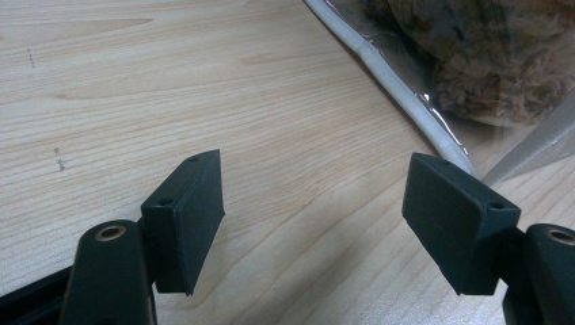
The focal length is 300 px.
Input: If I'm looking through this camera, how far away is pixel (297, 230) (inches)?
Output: Approximately 4.6 inches.
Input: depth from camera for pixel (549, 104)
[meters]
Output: It's roughly 0.137 meters from the lens.
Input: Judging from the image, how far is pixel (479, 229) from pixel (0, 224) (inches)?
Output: 5.7 inches or so.
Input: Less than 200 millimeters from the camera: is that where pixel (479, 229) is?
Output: Yes.
